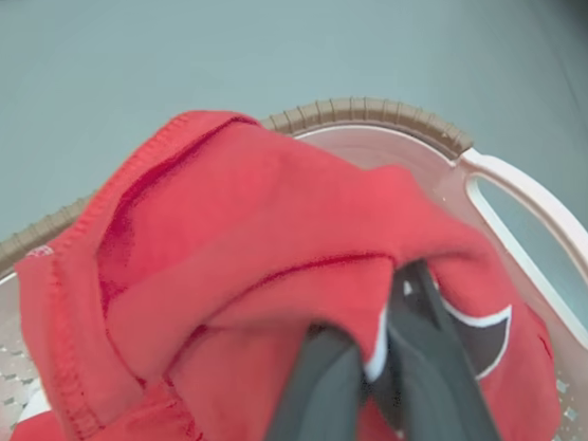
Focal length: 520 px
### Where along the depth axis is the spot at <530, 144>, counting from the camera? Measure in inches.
16.0

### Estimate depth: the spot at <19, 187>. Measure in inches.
15.9

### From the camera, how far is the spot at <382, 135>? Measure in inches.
9.9

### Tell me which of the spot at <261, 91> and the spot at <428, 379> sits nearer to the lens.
spot at <428, 379>

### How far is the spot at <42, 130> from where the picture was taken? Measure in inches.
16.5

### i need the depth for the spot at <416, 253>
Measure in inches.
3.6

